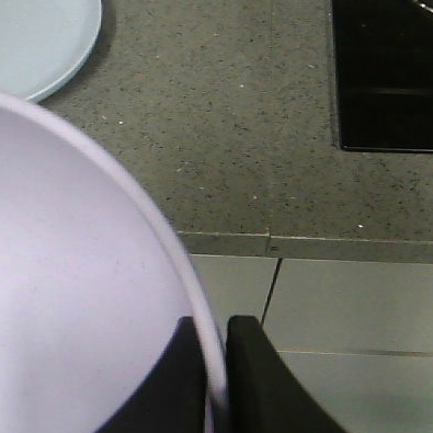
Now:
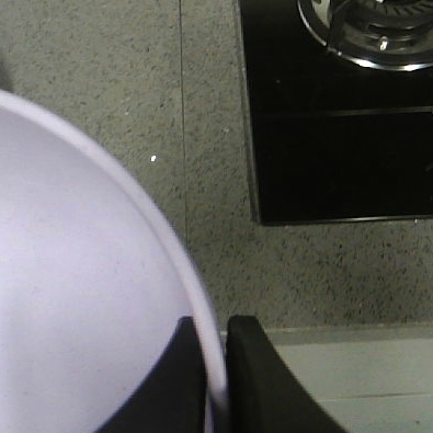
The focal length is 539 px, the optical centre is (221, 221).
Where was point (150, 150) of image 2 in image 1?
[241, 78]
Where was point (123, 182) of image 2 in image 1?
moved
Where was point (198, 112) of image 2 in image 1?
[286, 48]
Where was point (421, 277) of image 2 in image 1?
out of view
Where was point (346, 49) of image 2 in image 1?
[430, 2]
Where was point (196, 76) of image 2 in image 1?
[285, 17]
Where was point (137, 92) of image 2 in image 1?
[230, 28]
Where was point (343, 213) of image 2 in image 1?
[419, 144]
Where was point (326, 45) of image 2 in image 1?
out of view
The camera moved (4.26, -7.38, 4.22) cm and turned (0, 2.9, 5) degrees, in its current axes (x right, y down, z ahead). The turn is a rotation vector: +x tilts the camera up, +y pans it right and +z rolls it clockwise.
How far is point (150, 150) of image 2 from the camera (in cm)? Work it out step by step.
Same point in image 1: (241, 78)
Lens distortion: small
With the camera's turn undone = (241, 78) rotated by (0, -2.9, -5) degrees = (201, 78)
Parallax in y = 78 - 150 = -72 px
Pixels from centre = 78 - 221 = -143 px
Depth = (focal length * move down - pixels from centre * move ahead) / parallax = (539 * (-7.38) - (-143) * 4.22) / (-72) = (-3977.82 - (-603.46)) / (-72) = -3374.36 / (-72) = 46.9 cm
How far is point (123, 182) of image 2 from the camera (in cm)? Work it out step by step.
Same point in image 1: it moved, so can't triangulate
Depth by eye ≈ 12.4 cm
